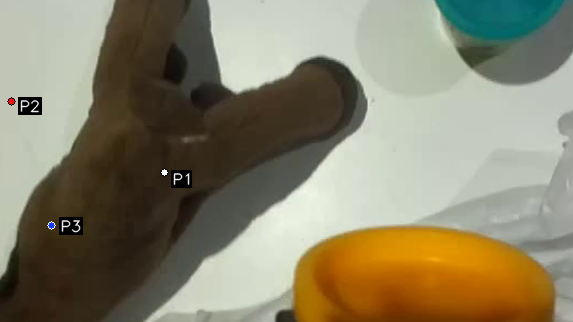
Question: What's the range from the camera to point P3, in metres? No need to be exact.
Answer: 0.30 metres.

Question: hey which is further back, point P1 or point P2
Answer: Point P2.

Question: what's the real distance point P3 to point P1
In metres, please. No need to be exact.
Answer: 0.06 metres.

